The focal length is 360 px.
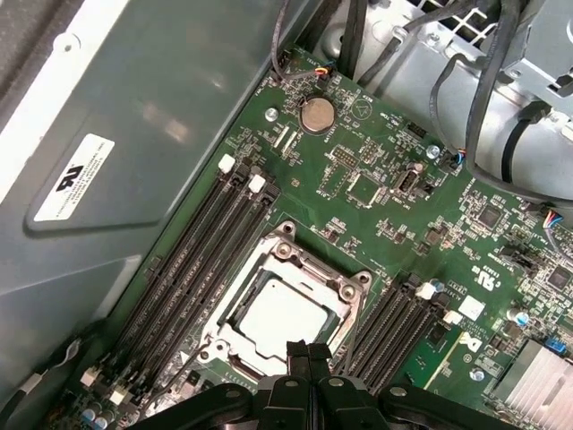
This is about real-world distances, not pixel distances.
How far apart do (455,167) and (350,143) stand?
6.2cm

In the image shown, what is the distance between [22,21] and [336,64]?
0.19 m

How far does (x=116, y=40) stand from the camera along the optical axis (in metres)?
0.09

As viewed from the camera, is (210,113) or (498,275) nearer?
(210,113)

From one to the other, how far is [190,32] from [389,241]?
0.16 metres

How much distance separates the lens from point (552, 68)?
13.3 cm

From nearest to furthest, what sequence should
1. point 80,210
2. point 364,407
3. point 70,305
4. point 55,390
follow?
point 364,407 → point 80,210 → point 70,305 → point 55,390

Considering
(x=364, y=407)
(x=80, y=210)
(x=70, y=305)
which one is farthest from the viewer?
(x=70, y=305)

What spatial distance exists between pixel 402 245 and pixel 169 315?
14.9cm

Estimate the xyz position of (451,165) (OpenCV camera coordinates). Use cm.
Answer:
(9.5, -3.1, 20.3)

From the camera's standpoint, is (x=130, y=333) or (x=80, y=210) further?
(x=130, y=333)

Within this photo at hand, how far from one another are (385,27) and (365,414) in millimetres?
230

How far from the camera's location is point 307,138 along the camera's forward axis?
0.22 m

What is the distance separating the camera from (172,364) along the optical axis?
219mm

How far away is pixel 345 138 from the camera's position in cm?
21.6

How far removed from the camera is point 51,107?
0.07m

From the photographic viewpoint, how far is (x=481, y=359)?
21.9cm

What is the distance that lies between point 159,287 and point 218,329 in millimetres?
44

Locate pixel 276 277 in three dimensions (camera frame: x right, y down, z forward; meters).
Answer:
(-0.006, 0.034, 0.211)

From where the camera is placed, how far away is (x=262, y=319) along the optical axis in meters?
0.21

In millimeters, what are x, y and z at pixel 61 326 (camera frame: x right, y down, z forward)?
(-112, 53, 174)

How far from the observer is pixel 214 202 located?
21.3 cm
